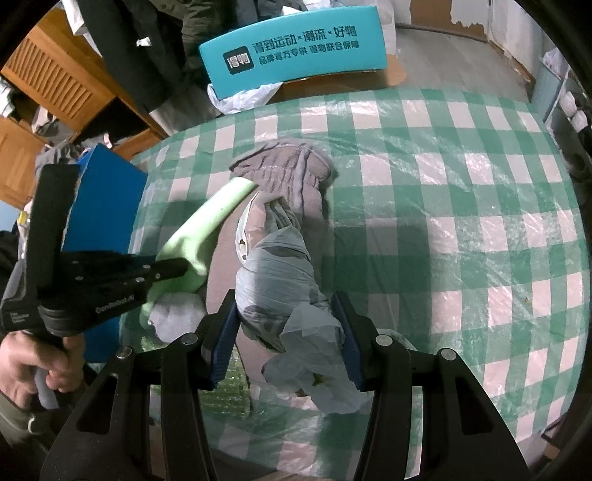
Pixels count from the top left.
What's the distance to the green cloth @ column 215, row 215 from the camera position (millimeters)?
178 mm or so.
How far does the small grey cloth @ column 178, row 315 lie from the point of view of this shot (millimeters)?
Roughly 182 mm from the viewpoint.
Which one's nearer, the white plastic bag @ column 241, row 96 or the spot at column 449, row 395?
The spot at column 449, row 395 is closest.
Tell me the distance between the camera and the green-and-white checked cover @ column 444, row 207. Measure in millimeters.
178 mm from the camera.
